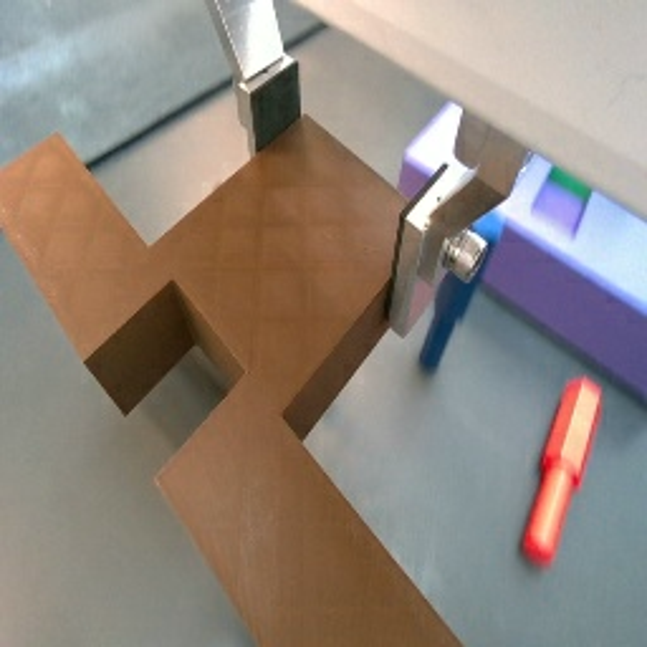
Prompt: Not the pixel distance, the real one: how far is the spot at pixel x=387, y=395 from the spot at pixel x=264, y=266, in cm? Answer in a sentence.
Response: Taking depth into account, the spot at pixel x=387, y=395 and the spot at pixel x=264, y=266 are 16.7 centimetres apart.

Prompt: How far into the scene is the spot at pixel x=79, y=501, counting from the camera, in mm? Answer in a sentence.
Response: The camera is separated from the spot at pixel x=79, y=501 by 221 millimetres.

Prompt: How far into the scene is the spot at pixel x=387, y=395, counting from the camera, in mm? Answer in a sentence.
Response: The spot at pixel x=387, y=395 has a depth from the camera of 272 millimetres.

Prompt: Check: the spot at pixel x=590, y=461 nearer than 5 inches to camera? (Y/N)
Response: N

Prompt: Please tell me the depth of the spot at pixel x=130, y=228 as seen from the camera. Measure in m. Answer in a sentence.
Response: The depth of the spot at pixel x=130, y=228 is 0.133 metres.

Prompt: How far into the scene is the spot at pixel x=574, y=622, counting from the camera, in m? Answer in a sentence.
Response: From where the picture was taken, the spot at pixel x=574, y=622 is about 0.213 metres away.

